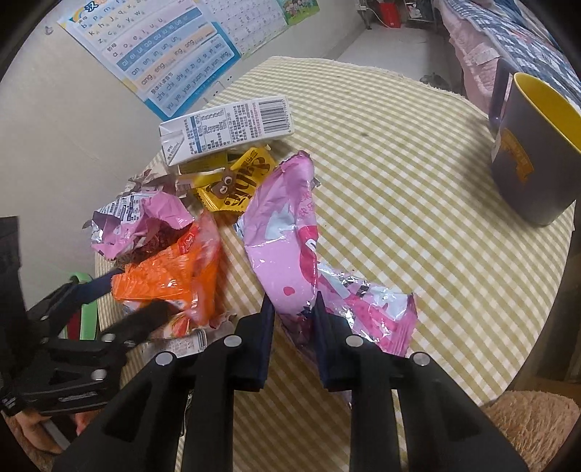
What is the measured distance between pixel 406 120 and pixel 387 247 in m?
0.13

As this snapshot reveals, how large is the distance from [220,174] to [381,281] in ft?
0.49

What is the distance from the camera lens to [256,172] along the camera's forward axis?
0.572ft

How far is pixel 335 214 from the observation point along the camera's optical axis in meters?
0.16

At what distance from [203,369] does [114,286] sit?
14.0cm

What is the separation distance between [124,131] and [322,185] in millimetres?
593

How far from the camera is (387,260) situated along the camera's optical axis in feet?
0.45

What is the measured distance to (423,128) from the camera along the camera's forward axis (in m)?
0.16

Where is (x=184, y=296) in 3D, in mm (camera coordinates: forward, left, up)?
(127, 67, -32)

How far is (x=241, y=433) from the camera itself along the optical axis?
0.404ft

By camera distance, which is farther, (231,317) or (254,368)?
(231,317)

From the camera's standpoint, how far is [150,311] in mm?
120

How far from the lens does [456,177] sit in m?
0.13

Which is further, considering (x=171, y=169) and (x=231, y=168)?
(x=171, y=169)

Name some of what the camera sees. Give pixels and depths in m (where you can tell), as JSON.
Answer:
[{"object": "long pink wrapper", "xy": [286, 236], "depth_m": 0.125}, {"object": "yellow wrapper", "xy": [239, 181], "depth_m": 0.173}, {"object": "grey mug", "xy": [537, 145]}, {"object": "milk carton", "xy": [225, 127], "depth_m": 0.156}, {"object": "orange wrapper", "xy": [170, 275], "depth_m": 0.138}]

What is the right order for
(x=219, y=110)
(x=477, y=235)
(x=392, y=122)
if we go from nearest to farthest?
(x=477, y=235) → (x=219, y=110) → (x=392, y=122)

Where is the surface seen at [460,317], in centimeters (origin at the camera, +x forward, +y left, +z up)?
(10.3, -10.4, -4.5)

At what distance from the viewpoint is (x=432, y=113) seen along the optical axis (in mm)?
160
